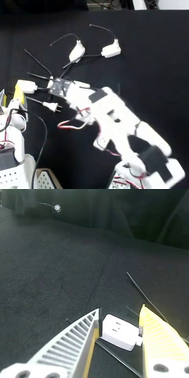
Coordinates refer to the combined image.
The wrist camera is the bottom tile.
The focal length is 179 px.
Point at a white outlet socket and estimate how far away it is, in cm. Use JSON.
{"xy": [117, 332], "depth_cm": 22.5}
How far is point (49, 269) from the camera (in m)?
0.319
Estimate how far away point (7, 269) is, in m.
0.307
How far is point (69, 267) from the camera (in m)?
0.330
